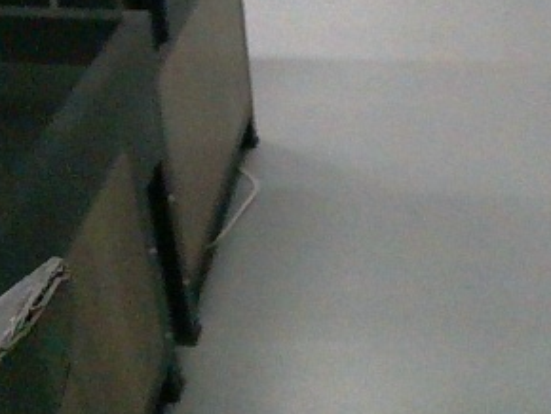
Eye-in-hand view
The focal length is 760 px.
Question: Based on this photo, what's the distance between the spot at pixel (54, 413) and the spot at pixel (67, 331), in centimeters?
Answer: 1.0 centimeters

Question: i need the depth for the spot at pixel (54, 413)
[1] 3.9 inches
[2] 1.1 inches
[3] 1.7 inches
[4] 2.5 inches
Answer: 1

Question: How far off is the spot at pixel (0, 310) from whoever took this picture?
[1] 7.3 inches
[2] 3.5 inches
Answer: 2

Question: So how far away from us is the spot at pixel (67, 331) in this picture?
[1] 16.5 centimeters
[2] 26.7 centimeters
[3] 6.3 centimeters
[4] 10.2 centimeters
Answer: 4

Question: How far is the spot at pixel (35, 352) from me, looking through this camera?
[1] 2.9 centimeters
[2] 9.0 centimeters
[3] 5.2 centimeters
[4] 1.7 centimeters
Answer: 2

